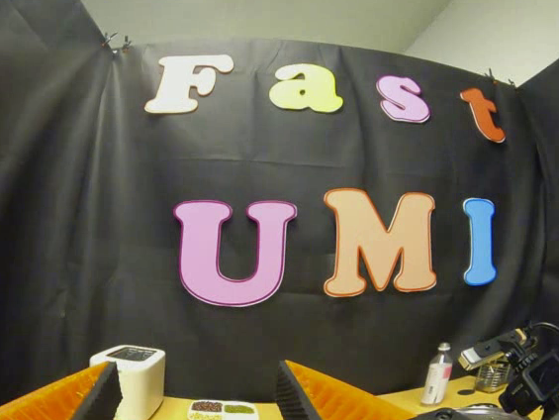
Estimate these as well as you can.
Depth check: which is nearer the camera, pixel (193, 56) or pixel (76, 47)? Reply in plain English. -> Checking pixel (193, 56) against pixel (76, 47), the one with less depth is pixel (76, 47).
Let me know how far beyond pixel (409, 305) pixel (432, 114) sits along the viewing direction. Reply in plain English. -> Taking pixel (409, 305) as the reference, pixel (432, 114) is farther away by 8.3 inches.
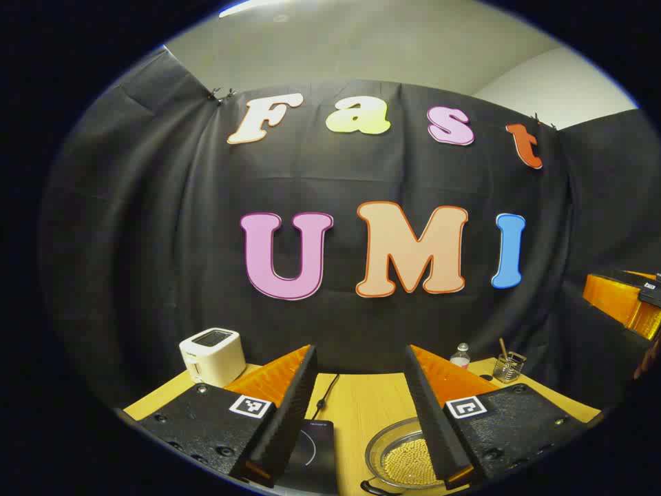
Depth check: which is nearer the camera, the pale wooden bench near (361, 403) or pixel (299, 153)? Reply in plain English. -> Checking the pale wooden bench near (361, 403) against pixel (299, 153), the one with less depth is the pale wooden bench near (361, 403).
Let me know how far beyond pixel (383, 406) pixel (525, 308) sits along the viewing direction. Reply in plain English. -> Taking pixel (383, 406) as the reference, pixel (525, 308) is farther away by 5.3 inches.
